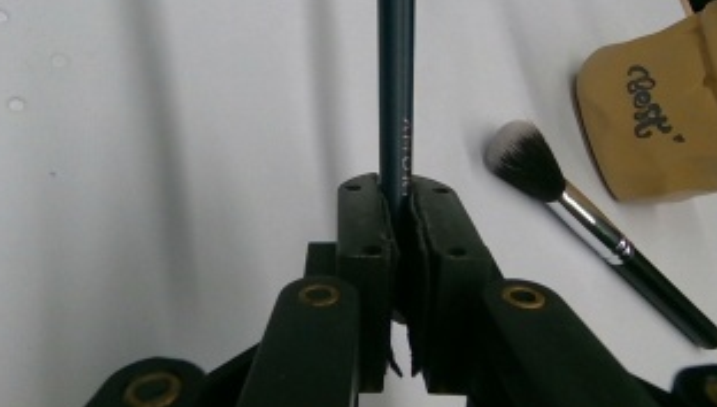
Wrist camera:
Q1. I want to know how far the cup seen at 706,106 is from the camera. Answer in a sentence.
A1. The depth of the cup seen at 706,106 is 19.6 centimetres.

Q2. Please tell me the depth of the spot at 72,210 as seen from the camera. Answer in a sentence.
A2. Relative to the camera, the spot at 72,210 sits at a depth of 11.0 centimetres.

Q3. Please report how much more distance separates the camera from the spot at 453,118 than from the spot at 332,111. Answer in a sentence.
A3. Behind the spot at 332,111, at a greater camera distance, sits the spot at 453,118, by 3.3 centimetres.

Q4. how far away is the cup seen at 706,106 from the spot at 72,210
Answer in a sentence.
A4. The estimated distance from the cup seen at 706,106 to the spot at 72,210 is 22.1 centimetres.

